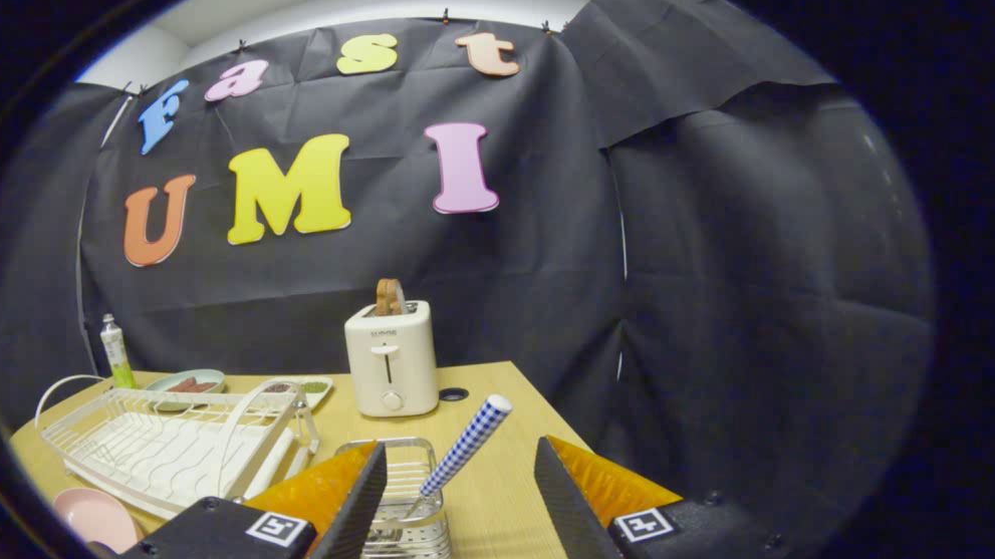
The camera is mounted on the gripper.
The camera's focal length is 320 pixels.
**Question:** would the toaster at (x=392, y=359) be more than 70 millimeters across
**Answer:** Yes.

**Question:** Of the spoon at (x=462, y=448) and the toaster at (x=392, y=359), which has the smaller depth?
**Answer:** The spoon.

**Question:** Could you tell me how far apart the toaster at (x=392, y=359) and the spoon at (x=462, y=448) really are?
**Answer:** Approximately 292 millimeters.

